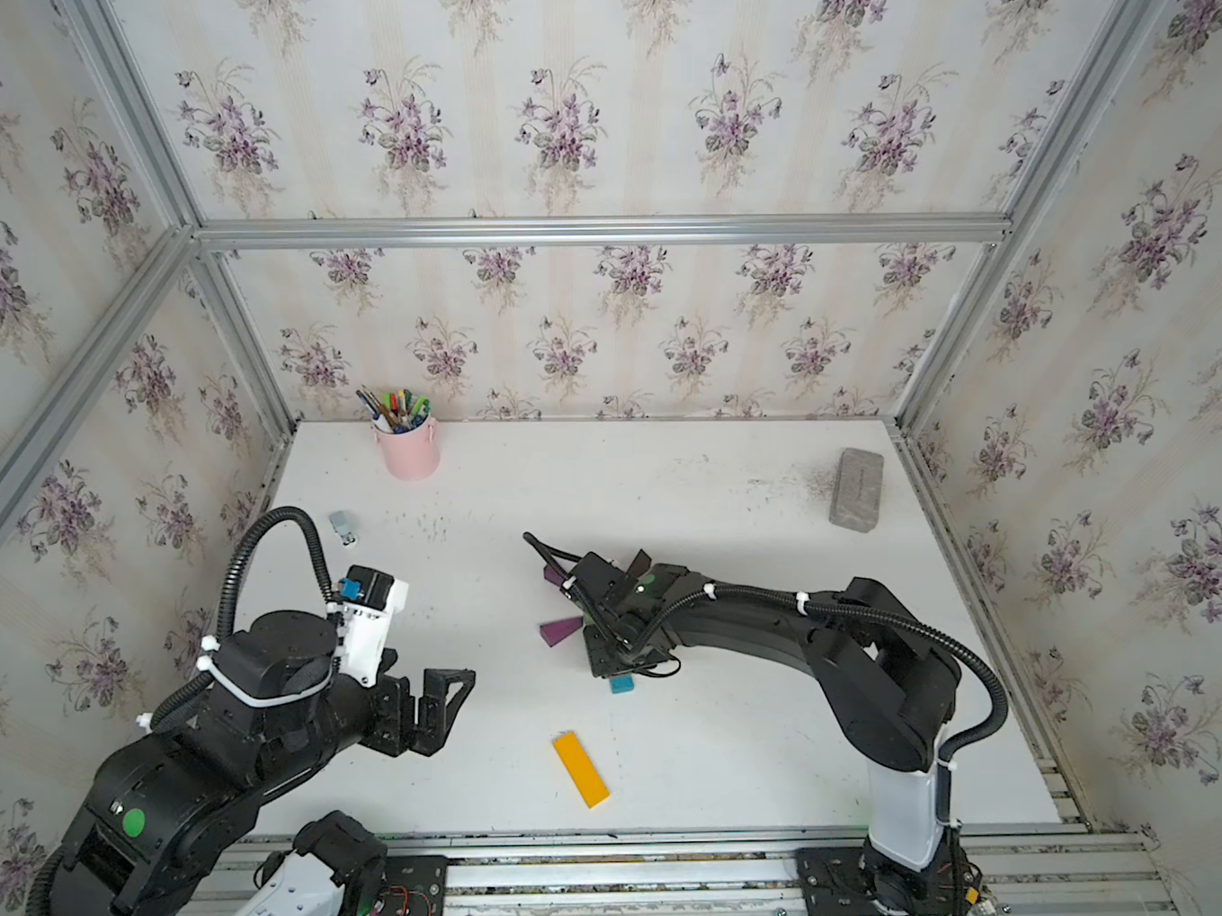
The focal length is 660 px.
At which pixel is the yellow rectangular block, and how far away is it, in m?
(589, 786), 0.820 m
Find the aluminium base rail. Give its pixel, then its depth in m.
(690, 913), 0.734 m
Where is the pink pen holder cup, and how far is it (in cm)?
(409, 463), 112.9 cm
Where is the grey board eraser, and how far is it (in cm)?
(858, 480), 110.4 cm
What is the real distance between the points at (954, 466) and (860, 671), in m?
0.83
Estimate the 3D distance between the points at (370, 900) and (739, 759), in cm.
45.8
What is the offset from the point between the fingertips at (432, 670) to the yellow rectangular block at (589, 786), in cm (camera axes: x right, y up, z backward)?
15.3, -19.9, -19.1
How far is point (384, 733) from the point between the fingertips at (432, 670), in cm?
10.4
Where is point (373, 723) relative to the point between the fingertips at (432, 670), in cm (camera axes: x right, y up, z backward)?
-2.4, -1.4, 10.1
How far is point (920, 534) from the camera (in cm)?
108.2
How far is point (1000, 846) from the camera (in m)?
0.79
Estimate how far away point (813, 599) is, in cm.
53.7
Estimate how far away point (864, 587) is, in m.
0.53
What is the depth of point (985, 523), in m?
1.07
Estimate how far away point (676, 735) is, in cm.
86.2
